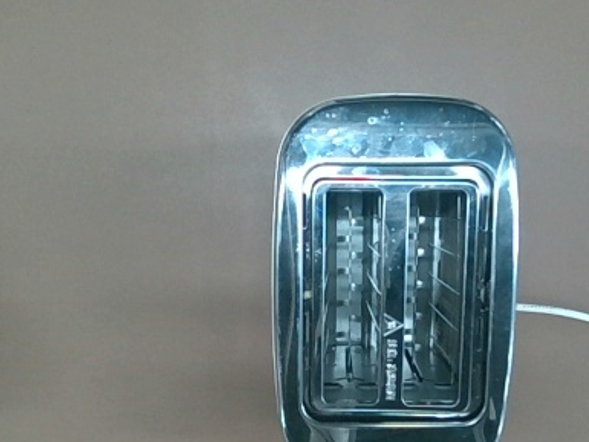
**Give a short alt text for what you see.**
Empty toaster seen from above

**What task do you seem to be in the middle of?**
Unclear, perhaps using the toaster

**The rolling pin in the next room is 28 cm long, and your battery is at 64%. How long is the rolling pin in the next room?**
The rolling pin is 28 cm long.

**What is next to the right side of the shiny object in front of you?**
A white cord

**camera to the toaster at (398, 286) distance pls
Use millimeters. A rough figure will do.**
369mm from the camera.

